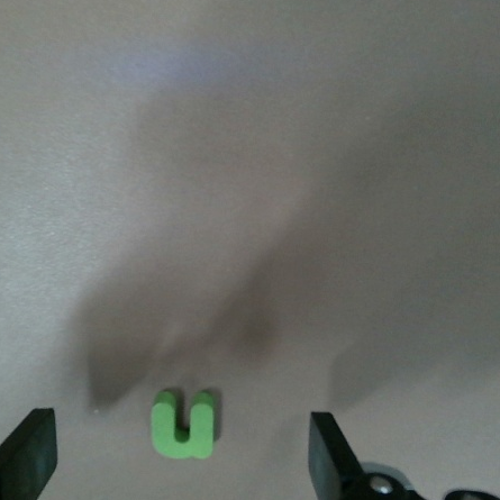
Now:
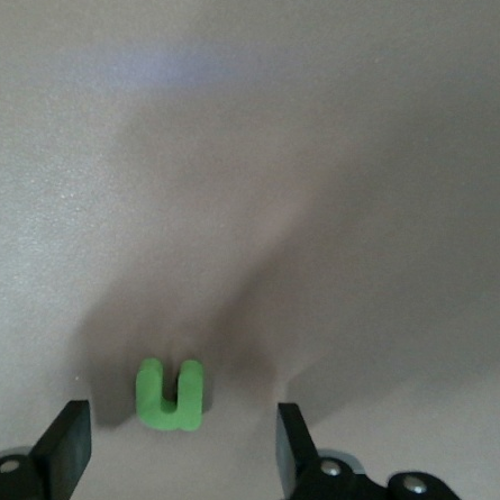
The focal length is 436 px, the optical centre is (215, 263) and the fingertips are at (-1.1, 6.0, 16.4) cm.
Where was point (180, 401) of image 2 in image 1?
[192, 431]
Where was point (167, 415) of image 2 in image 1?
[181, 444]
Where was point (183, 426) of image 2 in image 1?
[197, 454]
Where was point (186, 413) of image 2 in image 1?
[198, 443]
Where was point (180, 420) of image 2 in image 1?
[193, 449]
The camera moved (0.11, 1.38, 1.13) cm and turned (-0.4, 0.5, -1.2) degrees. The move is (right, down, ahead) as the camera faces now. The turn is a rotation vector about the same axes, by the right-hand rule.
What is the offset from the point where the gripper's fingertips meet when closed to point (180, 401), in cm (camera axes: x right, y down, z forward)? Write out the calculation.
Match in image 1: (192, 431)
Lens distortion: small
With the camera's turn undone = (192, 431) rotated by (0.4, -0.5, 1.2) degrees = (185, 427)
Shift in y = 427 − 401 = 26 px
Pixels from centre = 427 − 263 = 164 px
Depth = (focal length × move down − pixels from centre × move ahead) ÷ shift = (436 × 1.38 − 164 × 1.13) ÷ 26 = (601.68 − 185.32) ÷ 26 = 416.36 ÷ 26 = 16.0 cm
Right of the camera = (x − centre x) × depth ÷ focal length = (180 − 215) × 16.0 ÷ 436 = -1.3 cm
Down from the camera = (y − centre y) × depth ÷ focal length = (401 − 263) × 16.0 ÷ 436 = 5.1 cm
From the fingertips = (right, down, depth) − fingertips = (-1.3, 5.1, 16.0) − (-1.1, 6.0, 16.4) = (-0.2, -0.9, -0.4) cm
Would closing now pinch that exact spot? yes
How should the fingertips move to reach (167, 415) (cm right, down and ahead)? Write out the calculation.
Match in image 1: (181, 444)
Lens distortion: small
With the camera's turn undone = (181, 444) rotated by (0.4, -0.5, 1.2) degrees = (174, 440)
Shift in y = 440 − 415 = 25 px
Pixels from centre = 440 − 263 = 177 px
Depth = (focal length × move down − pixels from centre × move ahead) ÷ shift = (436 × 1.38 − 177 × 1.13) ÷ 25 = (601.68 − 200.01) ÷ 25 = 401.67 ÷ 25 = 16.1 cm
Right of the camera = (x − centre x) × depth ÷ focal length = (167 − 215) × 16.1 ÷ 436 = -1.8 cm
Down from the camera = (y − centre y) × depth ÷ focal length = (415 − 263) × 16.1 ÷ 436 = 5.6 cm
From the fingertips = (right, down, depth) − fingertips = (-1.8, 5.6, 16.1) − (-1.1, 6.0, 16.4) = (-0.7, -0.4, -0.3) cm
Would closing now pinch that exact spot? yes
